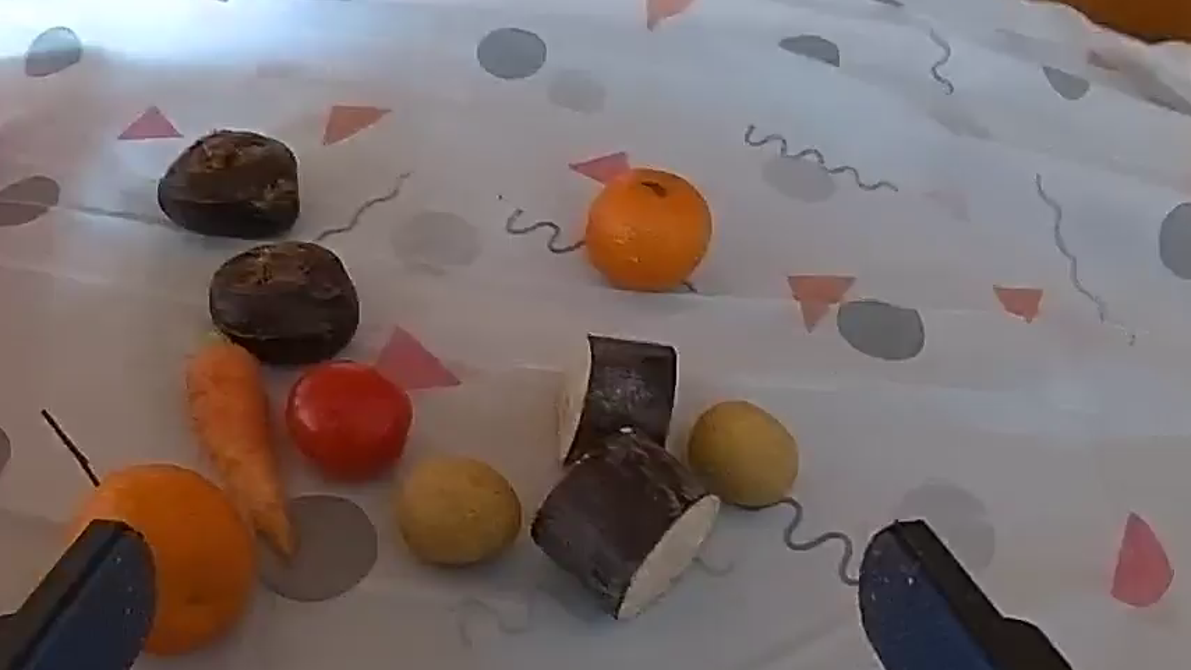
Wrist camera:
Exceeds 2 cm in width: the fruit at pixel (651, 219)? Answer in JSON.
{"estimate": true}
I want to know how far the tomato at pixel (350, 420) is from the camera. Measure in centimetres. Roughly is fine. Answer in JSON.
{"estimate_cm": 20}
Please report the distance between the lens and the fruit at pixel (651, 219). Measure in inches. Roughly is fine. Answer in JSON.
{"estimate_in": 10}
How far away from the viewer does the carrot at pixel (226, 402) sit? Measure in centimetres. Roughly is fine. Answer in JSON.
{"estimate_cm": 20}
